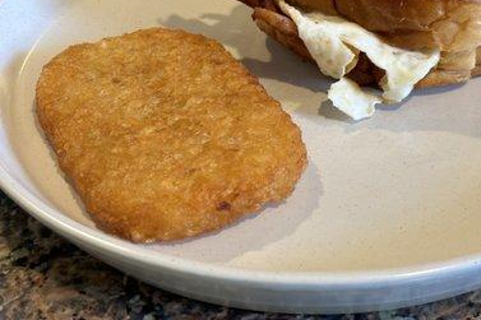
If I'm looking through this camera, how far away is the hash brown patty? approx. 40.0cm
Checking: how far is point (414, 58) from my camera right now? approx. 43.1cm
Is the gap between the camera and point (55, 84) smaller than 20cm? no
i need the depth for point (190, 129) approx. 40.1cm
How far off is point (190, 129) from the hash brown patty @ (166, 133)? approx. 0.8cm
